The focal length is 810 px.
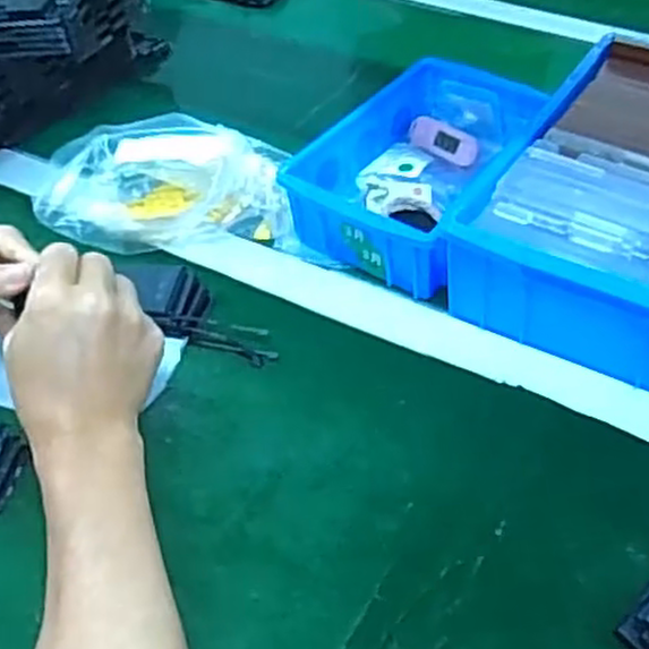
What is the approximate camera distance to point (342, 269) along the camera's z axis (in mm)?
607

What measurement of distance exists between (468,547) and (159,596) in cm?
16.0

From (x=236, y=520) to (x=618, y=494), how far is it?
21.6cm

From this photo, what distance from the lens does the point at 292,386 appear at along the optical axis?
0.524 metres

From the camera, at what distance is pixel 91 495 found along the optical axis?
401mm

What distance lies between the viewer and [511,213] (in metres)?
0.513

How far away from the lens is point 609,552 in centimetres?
41.7

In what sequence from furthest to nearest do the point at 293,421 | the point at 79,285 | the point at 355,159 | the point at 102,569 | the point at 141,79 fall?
the point at 141,79, the point at 355,159, the point at 293,421, the point at 79,285, the point at 102,569

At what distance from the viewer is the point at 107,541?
38.6 centimetres

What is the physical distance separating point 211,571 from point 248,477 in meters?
0.061

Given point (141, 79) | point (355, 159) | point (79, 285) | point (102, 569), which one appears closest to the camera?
point (102, 569)

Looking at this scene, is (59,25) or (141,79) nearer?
(59,25)

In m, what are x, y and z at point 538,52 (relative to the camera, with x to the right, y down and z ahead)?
(0.263, -0.327, 0.984)

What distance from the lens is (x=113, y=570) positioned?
14.83 inches

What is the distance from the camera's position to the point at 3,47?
70.3 centimetres

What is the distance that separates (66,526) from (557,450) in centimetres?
26.8

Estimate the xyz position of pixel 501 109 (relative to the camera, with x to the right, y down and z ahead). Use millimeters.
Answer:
(144, -170, 650)

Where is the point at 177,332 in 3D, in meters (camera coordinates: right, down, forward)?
(-0.096, 0.007, 0.561)

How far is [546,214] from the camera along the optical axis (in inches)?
20.11

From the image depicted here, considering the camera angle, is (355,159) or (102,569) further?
(355,159)

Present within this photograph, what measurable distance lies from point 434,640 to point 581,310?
0.211 meters

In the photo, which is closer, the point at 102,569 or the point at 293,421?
the point at 102,569

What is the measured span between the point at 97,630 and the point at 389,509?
6.52 inches
